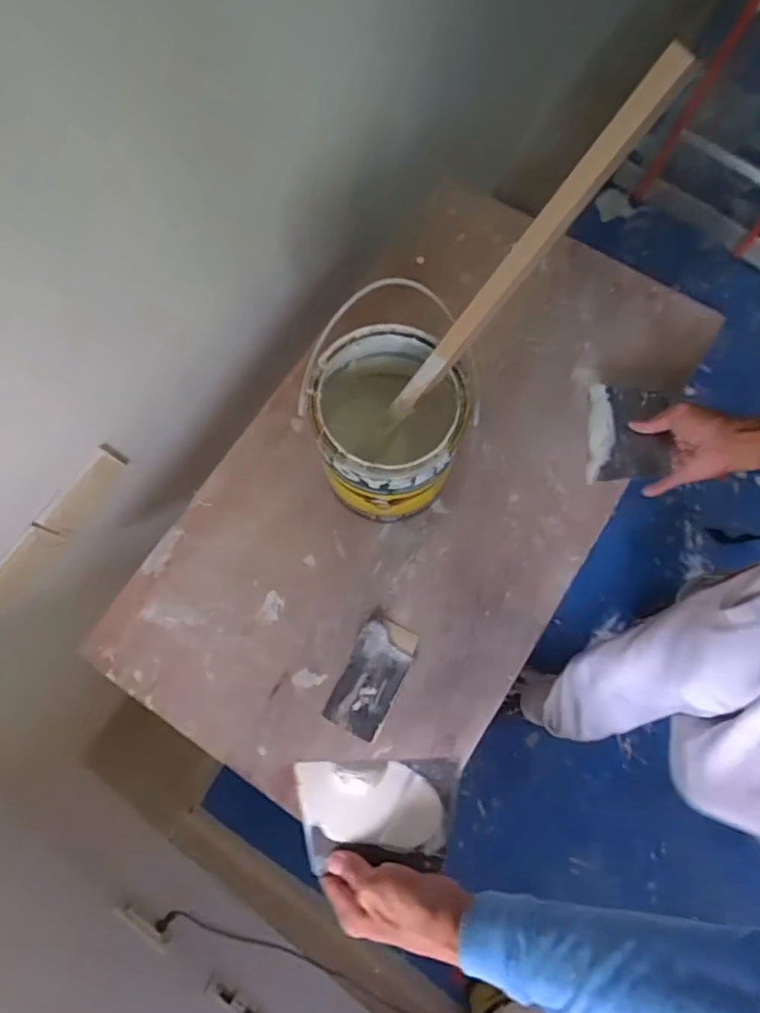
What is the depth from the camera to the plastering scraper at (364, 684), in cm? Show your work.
Edges: (396, 622), (345, 730)
Real size parallel to the image plane ≈ 14.3 cm
Size in pixels = √((396 − 345)² + (730 − 622)²) = 119 px
Focal length ≈ 580 px
Depth = focal length × real size ÷ size in pixels = 580 × 14.3 ÷ 119 = 69.7 cm
